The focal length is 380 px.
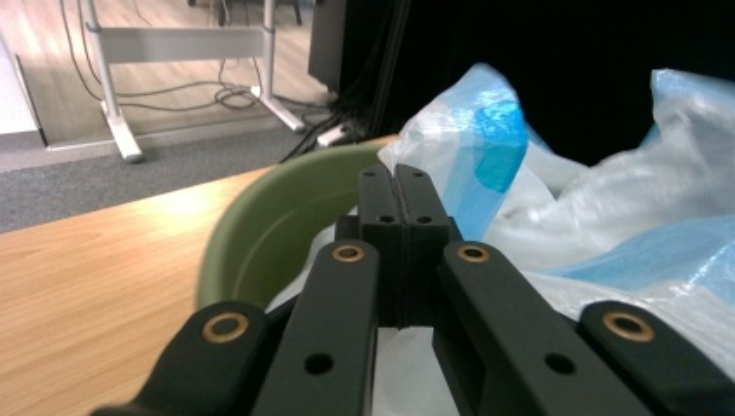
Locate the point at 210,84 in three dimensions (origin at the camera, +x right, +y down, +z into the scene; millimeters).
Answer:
(-877, -694, 2097)

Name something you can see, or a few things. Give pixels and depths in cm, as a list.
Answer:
- round olive-green bin (278, 226): 21.5 cm

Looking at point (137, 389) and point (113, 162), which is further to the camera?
point (113, 162)

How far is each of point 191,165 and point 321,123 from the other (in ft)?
2.31

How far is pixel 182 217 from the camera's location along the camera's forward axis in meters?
0.44

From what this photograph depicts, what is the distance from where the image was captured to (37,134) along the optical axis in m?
1.36

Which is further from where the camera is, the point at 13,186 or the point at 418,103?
the point at 418,103

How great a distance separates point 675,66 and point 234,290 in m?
1.19

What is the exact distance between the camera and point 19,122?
4.362 feet

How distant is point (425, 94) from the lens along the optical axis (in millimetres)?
1658

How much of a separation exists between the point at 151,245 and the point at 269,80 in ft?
5.76

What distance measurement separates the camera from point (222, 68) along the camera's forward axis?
226.1 centimetres

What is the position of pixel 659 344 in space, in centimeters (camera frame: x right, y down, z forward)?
(4.5, 2.1, 5.7)

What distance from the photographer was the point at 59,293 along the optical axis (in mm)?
335

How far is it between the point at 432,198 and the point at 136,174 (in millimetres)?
1592

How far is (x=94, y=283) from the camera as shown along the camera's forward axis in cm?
35.0

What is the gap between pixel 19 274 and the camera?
0.34 m

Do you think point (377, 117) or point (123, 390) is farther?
point (377, 117)
